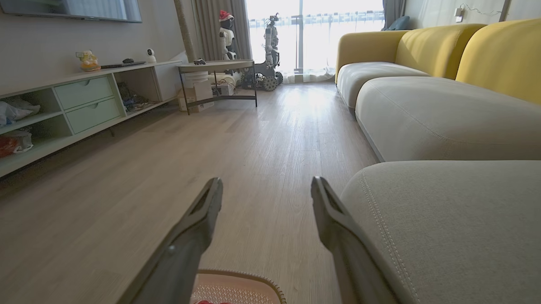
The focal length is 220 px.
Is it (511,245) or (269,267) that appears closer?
(511,245)

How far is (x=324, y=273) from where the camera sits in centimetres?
64.1

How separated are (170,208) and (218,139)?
746 millimetres

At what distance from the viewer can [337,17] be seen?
3.384 metres

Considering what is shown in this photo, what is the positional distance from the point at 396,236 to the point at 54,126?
1.815 meters

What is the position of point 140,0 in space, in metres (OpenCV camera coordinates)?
(-1.362, -1.591, 2.241)

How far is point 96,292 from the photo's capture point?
0.611 meters

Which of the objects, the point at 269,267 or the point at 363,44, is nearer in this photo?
the point at 269,267

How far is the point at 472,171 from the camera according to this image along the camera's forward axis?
41.5 cm

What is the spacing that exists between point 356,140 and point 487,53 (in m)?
0.802

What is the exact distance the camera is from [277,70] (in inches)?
147.18

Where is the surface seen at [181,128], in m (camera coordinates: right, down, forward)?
(-0.752, -0.193, 1.875)

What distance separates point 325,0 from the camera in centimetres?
331.4

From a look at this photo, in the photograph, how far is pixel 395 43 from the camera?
2.430 m

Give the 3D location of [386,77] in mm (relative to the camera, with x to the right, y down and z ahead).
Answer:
(817, -530, 1591)

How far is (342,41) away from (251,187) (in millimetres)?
2359

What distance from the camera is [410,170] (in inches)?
17.54

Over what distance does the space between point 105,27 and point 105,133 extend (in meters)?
0.935

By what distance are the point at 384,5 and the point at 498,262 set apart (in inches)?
153.03

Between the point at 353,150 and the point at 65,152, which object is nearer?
the point at 353,150

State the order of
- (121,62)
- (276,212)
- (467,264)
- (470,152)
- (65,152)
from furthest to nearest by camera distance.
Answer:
(121,62) > (65,152) > (276,212) > (470,152) > (467,264)

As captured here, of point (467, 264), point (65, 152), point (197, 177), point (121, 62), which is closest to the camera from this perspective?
point (467, 264)

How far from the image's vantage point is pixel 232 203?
0.939 meters
